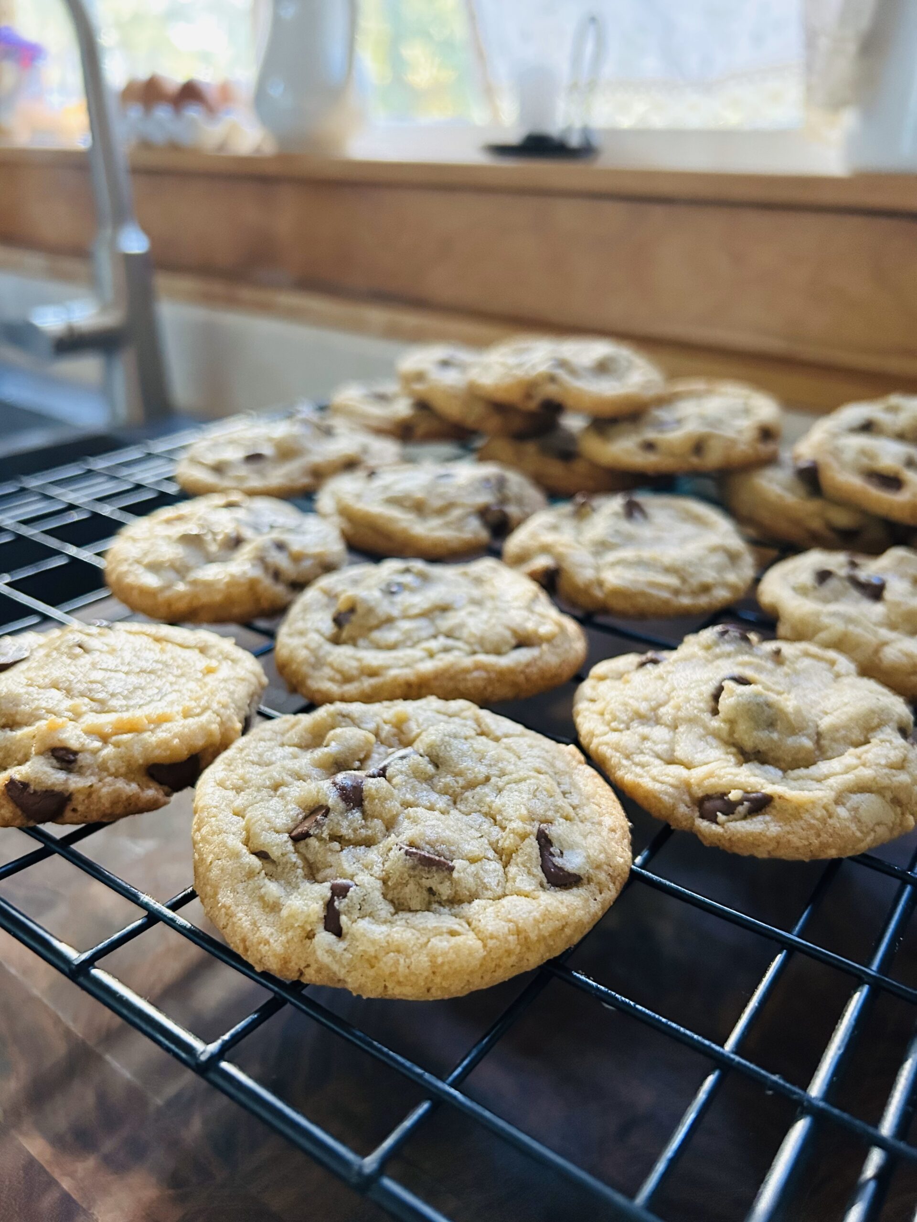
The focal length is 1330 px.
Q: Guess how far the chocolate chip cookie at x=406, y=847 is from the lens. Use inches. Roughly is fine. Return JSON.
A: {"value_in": 9}
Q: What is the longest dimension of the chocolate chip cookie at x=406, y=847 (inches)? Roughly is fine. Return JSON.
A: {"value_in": 3}
